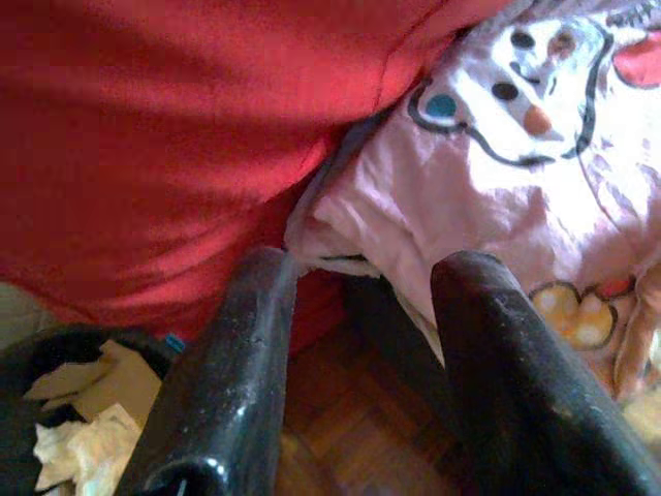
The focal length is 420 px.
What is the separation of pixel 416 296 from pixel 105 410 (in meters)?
0.409

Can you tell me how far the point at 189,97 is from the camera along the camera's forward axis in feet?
0.686

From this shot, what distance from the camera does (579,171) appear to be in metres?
0.353

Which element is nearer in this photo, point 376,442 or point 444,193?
point 444,193

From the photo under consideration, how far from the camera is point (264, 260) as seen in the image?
0.094 metres

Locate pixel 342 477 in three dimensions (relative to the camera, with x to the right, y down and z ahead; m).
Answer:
(0.017, 0.353, 0.632)

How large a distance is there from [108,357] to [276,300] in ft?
1.538

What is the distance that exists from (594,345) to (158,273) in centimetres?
34.5

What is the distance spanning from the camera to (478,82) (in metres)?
0.381

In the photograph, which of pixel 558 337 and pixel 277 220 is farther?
pixel 277 220

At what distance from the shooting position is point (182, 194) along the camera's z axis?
27.3 centimetres

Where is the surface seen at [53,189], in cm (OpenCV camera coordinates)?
(-14.7, -3.1, 21.8)

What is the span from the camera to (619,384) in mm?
284

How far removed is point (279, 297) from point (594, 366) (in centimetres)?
29.7

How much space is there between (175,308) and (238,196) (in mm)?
175

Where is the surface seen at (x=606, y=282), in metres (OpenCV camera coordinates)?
(0.195, 0.025, 0.291)

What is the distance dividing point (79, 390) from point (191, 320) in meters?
0.176

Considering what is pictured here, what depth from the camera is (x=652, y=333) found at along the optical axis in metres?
0.273

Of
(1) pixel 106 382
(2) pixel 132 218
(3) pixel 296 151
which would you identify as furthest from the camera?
(1) pixel 106 382

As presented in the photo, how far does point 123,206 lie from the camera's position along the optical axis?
254 millimetres

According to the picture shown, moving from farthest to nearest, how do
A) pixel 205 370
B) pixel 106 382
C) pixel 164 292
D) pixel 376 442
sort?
pixel 376 442 → pixel 106 382 → pixel 164 292 → pixel 205 370

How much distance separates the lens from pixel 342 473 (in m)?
0.636

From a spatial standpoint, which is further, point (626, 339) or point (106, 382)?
point (106, 382)
